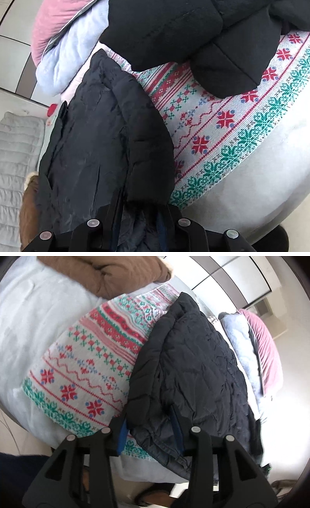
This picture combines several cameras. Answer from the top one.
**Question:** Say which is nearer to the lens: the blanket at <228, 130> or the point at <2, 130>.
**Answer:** the blanket at <228, 130>

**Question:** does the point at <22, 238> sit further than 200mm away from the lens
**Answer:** yep

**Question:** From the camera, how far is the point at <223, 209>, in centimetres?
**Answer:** ~9.5cm

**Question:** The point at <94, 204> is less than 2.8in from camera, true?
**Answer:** nope

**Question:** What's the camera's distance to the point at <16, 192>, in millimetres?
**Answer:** ~725mm

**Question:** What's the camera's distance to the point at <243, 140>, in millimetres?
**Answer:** ~104mm

